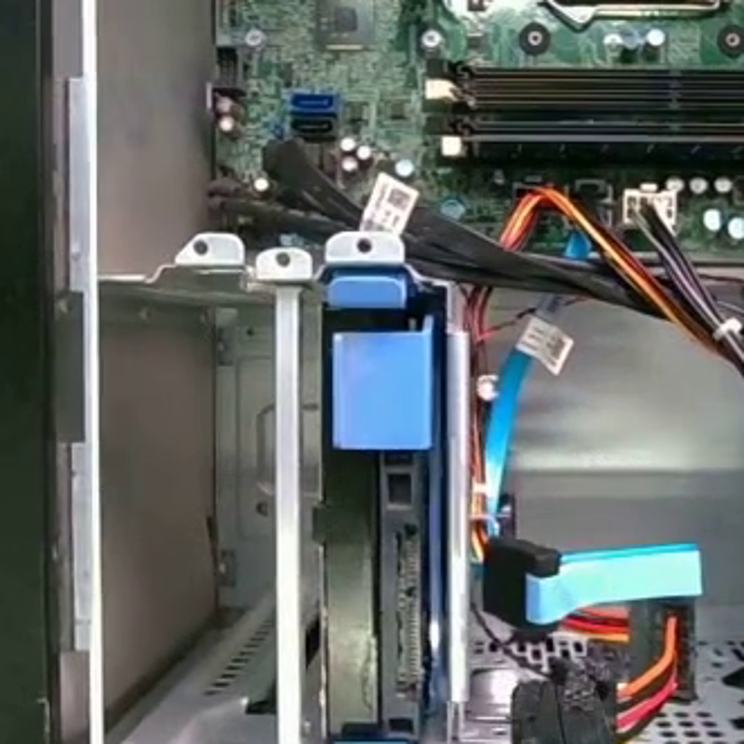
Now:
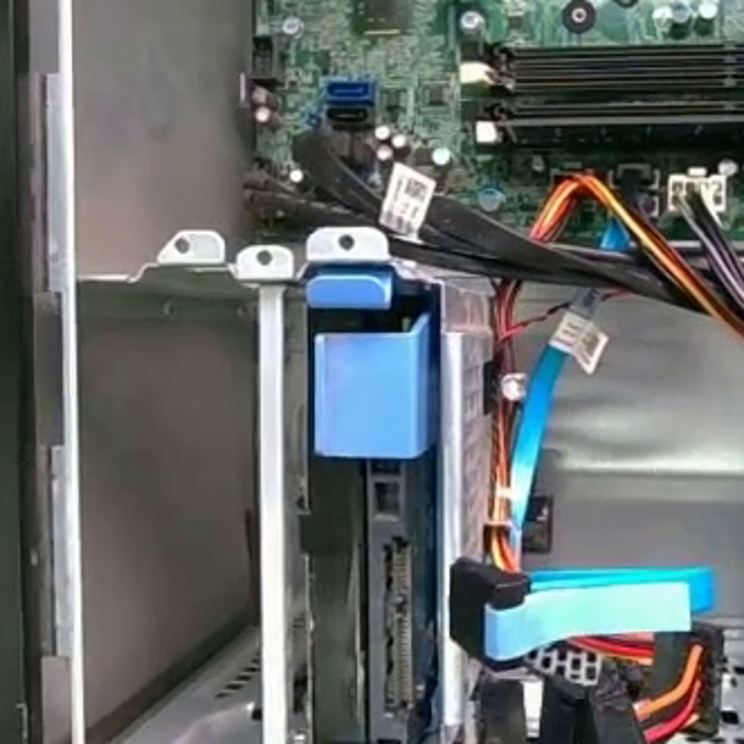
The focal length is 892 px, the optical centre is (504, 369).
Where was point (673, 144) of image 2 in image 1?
[624, 162]
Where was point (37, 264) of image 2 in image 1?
[58, 263]
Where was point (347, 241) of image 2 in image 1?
[364, 245]
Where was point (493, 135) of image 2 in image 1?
[458, 149]
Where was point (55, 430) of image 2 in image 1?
[75, 427]
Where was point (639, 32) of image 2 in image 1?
[591, 56]
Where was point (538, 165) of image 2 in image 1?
[499, 178]
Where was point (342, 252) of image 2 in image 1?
[360, 255]
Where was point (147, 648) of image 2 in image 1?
[131, 650]
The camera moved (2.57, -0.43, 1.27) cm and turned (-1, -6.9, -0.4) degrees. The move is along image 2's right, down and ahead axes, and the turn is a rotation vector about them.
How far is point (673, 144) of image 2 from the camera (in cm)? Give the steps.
Match in image 1: (624, 162)
Lens distortion: small
Corrected for the turn = (624, 162) rotated by (1, 6.9, 0.4) degrees = (738, 142)
Disparity in x = 738 - 673 = 65 px
Pixels from centre = 738 - 504 = 234 px
Depth = (focal length * move right - pixels from centre * move ahead) / disparity = (892 * 2.57 - 234 * 1.27) / 65 = (2292.44 - 297.18) / 65 = 1995.26 / 65 = 30.7 cm
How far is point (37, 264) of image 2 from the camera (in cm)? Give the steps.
Match in image 1: (58, 263)
Lens distortion: small
Corrected for the turn = (58, 263) rotated by (1, 6.9, 0.4) degrees = (185, 250)
Disparity in x = 185 - 37 = 148 px
Pixels from centre = 185 - 504 = -319 px
Depth = (focal length * move right - pixels from centre * move ahead) / disparity = (892 * 2.57 - (-319) * 1.27) / 148 = (2292.44 - (-405.13)) / 148 = 2697.57 / 148 = 18.2 cm
